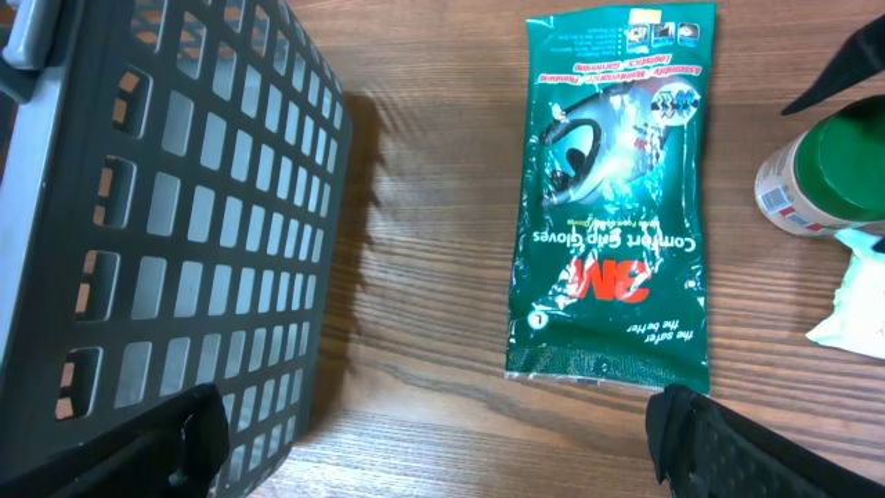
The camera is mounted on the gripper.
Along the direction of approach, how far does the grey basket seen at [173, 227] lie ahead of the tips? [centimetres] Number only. 11.1
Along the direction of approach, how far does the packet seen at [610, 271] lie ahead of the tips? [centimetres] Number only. 22.0
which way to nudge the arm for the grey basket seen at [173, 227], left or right left
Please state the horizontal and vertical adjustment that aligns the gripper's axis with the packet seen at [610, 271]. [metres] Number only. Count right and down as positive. [+0.123, +0.088]
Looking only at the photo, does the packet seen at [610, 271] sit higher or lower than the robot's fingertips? higher
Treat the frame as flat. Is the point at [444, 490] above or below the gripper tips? below
